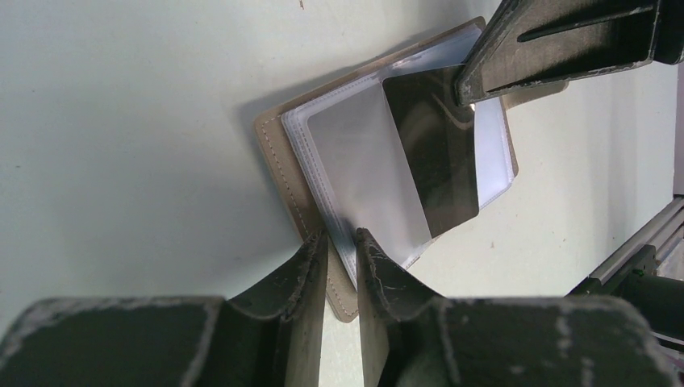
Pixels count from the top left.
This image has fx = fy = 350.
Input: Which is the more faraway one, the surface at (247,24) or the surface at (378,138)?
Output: The surface at (378,138)
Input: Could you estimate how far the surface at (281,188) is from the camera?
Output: 140 mm
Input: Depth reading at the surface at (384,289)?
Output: 82 mm
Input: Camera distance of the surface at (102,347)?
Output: 31 mm
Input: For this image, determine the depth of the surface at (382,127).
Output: 158 mm
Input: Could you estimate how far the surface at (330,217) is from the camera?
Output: 148 mm
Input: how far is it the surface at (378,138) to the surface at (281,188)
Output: 50 mm
